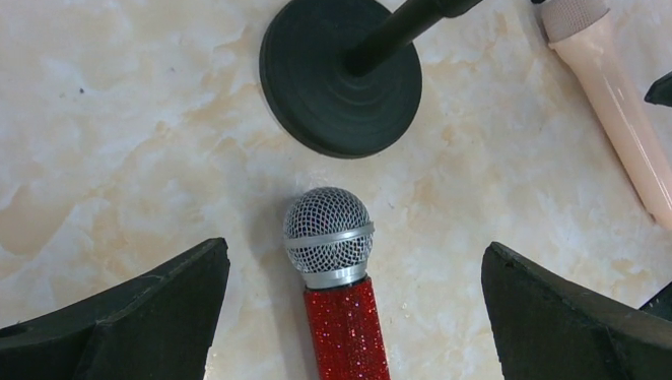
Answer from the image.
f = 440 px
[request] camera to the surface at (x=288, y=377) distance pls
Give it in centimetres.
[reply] approximately 25.5 cm
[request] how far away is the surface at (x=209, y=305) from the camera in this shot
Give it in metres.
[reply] approximately 0.133 m
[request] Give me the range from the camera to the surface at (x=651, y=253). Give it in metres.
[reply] approximately 0.397 m
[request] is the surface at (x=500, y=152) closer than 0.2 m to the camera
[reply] no
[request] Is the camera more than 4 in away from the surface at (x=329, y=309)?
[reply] yes
